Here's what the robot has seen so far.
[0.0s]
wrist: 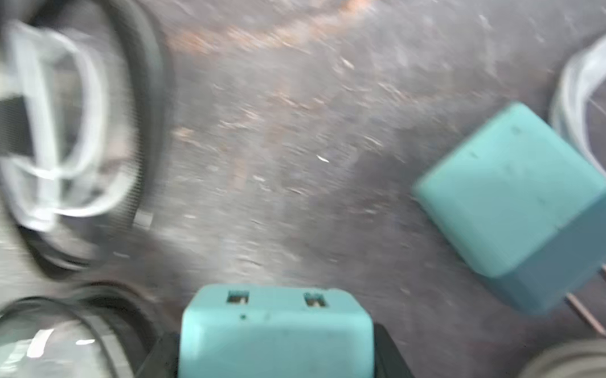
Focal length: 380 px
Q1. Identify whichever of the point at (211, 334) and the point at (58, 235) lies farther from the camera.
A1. The point at (58, 235).

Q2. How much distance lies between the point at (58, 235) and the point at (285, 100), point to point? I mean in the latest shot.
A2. 115mm.

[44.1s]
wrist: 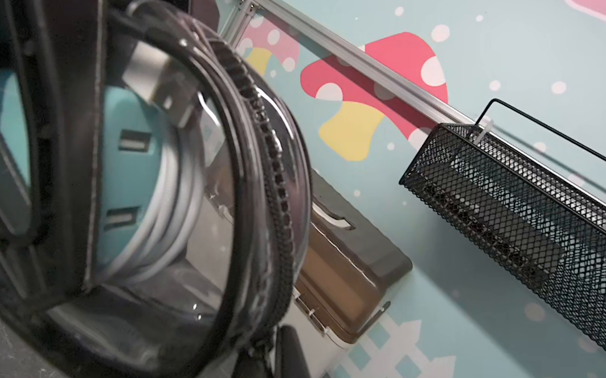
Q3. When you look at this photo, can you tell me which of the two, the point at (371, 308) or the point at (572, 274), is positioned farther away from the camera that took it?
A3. The point at (371, 308).

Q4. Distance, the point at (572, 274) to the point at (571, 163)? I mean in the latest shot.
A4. 206mm.

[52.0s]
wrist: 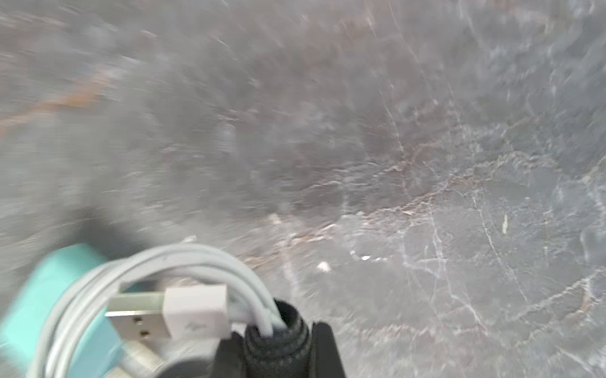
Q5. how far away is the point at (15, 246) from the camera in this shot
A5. 171mm.

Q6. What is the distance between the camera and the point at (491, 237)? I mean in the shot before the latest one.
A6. 432mm.

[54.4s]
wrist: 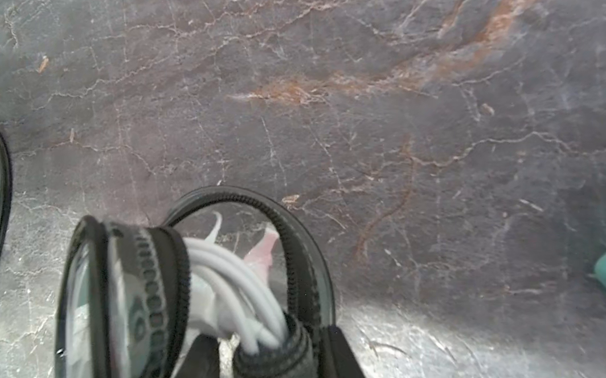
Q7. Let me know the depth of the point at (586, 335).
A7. 131mm.

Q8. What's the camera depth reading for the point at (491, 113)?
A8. 133mm.

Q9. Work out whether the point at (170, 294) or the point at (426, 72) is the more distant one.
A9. The point at (426, 72).

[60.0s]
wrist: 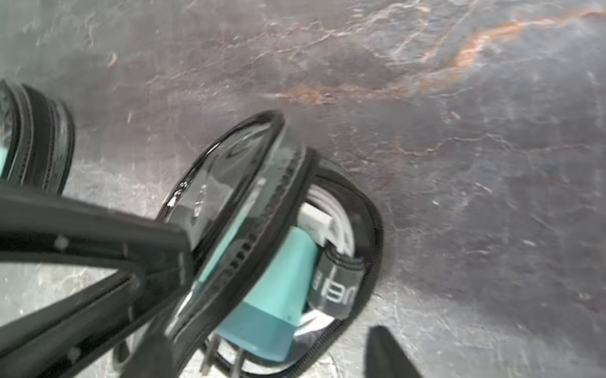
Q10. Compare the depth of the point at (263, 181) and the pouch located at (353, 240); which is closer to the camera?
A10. The point at (263, 181).

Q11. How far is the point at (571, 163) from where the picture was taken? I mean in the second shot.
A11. 543mm.

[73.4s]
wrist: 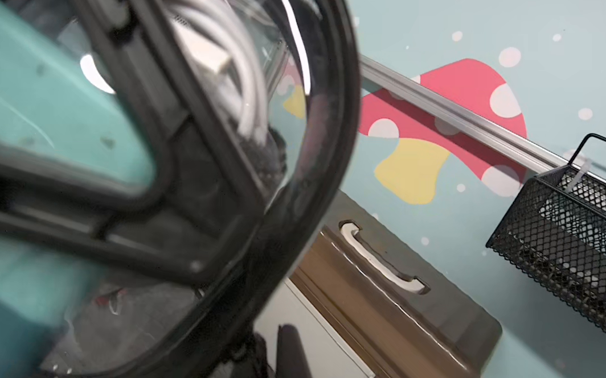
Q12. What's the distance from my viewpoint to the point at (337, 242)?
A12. 530mm.

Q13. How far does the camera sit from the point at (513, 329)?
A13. 569mm.

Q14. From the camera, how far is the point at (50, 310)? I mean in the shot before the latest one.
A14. 101mm.

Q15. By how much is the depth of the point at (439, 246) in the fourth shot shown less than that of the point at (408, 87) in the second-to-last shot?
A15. 45mm.

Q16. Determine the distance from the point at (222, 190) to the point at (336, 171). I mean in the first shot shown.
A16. 47mm.

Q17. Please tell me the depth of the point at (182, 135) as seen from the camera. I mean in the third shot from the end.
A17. 158mm.

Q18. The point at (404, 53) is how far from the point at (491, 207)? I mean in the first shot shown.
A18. 66mm.

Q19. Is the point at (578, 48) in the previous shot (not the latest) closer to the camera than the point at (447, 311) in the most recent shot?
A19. Yes.

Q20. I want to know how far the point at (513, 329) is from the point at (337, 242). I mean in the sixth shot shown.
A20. 262mm.

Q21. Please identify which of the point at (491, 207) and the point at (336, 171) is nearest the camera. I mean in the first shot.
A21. The point at (491, 207).

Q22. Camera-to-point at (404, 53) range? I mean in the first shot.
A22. 152mm.

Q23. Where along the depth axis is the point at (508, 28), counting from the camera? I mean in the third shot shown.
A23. 195mm.

